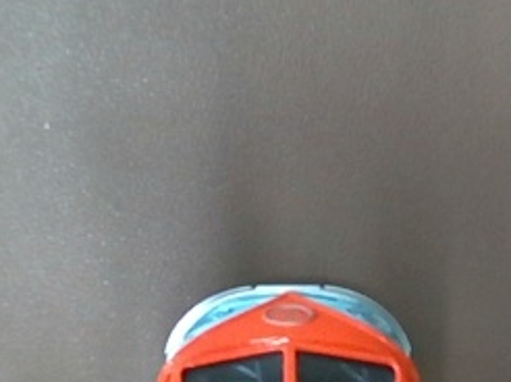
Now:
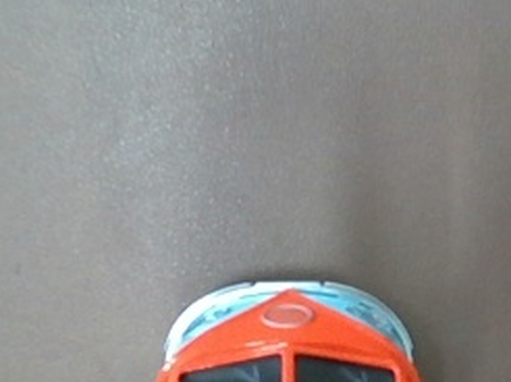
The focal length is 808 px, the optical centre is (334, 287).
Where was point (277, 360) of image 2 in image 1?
moved
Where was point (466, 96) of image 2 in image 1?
out of view
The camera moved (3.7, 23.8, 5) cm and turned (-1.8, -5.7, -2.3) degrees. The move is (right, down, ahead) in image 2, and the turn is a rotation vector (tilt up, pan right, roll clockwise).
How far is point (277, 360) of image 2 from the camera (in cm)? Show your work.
Match in image 1: it moved, so can't triangulate
Estimated depth ≈ 13.0 cm
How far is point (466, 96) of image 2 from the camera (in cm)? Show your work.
Match in image 1: out of view, so can't triangulate
Estimated depth ≈ 15.1 cm
